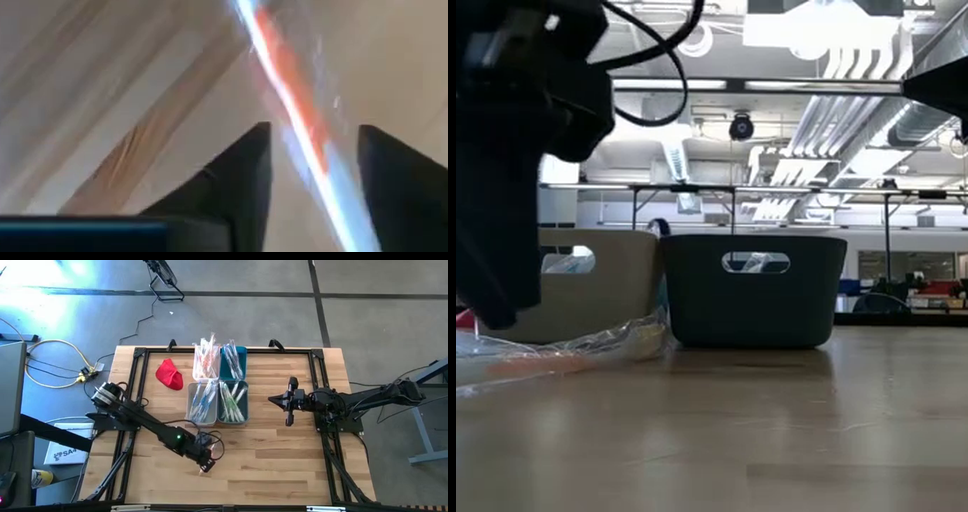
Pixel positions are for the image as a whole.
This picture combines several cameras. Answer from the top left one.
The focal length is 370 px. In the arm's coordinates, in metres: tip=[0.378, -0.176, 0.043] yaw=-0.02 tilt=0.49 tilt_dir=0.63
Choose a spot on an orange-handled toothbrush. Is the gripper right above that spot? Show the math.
Orange-handled toothbrush: pixel (279, 66)
Going straight down, the gripper lands at: (282, 130)
Error right in the image ≈ -0.002 m
Error up in the image ≈ 0.022 m
Image right, in the arm's axes = (cos(yaw), sin(yaw)) = (cos(-0.02), sin(-0.02)) = (1.000, -0.020)
Image up, in the arm's axes = (-sin(yaw), cos(yaw)) = (0.020, 1.000)
Move = error right × image right + error up × image up = -0.002 × (1.000, -0.020) + 0.022 × (0.020, 1.000) = (-0.002, 0.022) m
New position = tip + move = (0.378, -0.176) + (-0.002, 0.022) = (0.376, -0.154) m
Length of the move = √((-0.002)² + 0.022²) = 0.022 m
Lined up (within 0.02 m)? 0.022 ≥ 0.02, so no
